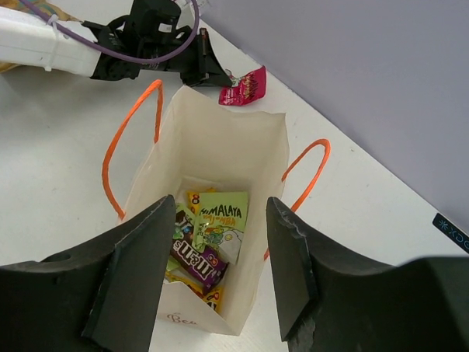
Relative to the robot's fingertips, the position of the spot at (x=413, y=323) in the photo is lower.
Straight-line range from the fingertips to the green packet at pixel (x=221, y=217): 32 centimeters.
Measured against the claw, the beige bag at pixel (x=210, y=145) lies left.
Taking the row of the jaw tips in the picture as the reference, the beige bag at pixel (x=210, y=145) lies above it.
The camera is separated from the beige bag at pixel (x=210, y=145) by 38 centimeters.
